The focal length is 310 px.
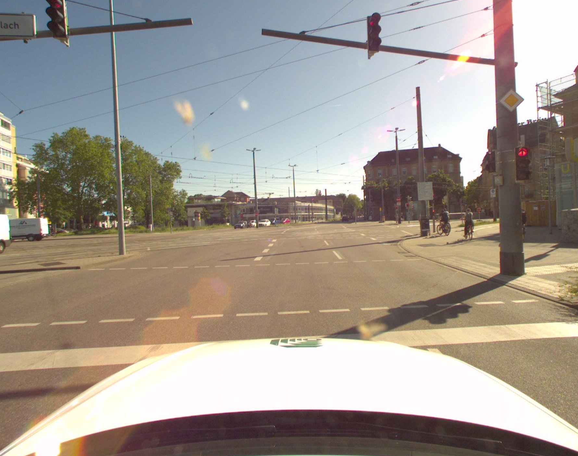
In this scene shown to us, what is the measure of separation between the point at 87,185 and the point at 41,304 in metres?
66.3

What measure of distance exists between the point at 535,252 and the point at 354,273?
7.00 metres

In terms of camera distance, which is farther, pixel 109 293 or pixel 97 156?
pixel 97 156

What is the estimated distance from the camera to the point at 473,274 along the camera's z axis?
8274mm

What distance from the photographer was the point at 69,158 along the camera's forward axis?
2173 inches

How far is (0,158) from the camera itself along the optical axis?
58275mm

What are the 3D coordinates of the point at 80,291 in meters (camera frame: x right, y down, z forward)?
(-4.70, 1.41, 7.19)

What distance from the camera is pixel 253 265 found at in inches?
432

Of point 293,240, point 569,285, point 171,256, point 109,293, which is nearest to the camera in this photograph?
point 569,285

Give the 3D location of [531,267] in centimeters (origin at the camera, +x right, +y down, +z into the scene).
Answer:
(661, 104, 855)

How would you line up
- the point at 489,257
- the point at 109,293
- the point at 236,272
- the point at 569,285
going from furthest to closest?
the point at 489,257 > the point at 236,272 > the point at 109,293 > the point at 569,285

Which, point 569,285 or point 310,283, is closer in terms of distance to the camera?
point 569,285

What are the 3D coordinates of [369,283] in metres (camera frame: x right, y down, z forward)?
(1.89, 1.29, 7.42)

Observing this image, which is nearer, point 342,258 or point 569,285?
point 569,285

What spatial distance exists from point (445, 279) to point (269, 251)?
917cm

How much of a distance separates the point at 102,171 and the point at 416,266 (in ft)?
197

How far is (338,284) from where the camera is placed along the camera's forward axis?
731 cm

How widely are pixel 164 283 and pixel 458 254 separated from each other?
1042 centimetres

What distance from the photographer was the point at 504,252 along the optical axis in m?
7.99

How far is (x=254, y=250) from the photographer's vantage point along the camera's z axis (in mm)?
15941

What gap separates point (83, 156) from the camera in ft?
175

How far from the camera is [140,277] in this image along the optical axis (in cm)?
888

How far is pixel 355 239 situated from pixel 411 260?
9.71 m
